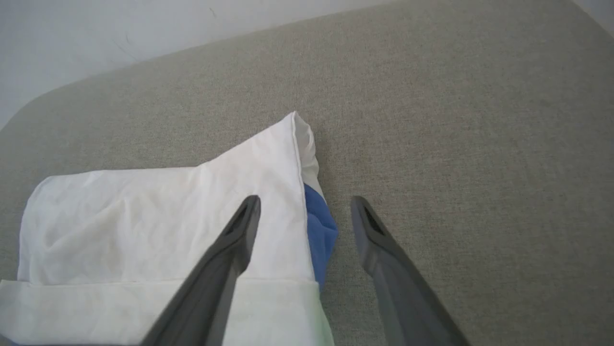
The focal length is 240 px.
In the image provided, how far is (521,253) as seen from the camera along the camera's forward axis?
0.159 meters

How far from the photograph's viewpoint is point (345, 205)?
195mm

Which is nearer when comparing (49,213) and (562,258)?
(562,258)

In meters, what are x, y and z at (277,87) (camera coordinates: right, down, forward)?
(-0.035, -0.122, 0.275)

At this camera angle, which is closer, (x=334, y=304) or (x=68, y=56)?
(x=334, y=304)

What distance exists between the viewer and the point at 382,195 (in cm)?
19.4

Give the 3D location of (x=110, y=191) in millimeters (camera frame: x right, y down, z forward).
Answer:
(-206, -1, 243)

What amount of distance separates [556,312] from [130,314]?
1.004 ft

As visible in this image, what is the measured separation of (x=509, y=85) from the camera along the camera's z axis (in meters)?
0.218

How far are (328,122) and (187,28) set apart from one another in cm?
48.7

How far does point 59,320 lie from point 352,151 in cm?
29.8

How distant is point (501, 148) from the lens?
7.56 inches

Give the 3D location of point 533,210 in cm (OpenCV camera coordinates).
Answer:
(16.5, 1.4, 16.8)

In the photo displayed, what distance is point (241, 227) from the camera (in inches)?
3.43

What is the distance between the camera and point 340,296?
0.567ft

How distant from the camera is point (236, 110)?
0.269 m

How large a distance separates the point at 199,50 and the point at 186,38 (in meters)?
0.212

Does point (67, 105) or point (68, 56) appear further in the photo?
point (68, 56)

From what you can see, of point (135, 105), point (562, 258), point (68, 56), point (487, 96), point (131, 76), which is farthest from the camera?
point (68, 56)

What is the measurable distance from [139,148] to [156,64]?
0.203 m

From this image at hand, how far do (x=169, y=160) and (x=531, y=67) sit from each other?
38.3 centimetres

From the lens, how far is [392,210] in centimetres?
18.8

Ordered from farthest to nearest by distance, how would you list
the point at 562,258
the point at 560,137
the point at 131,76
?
the point at 131,76
the point at 560,137
the point at 562,258
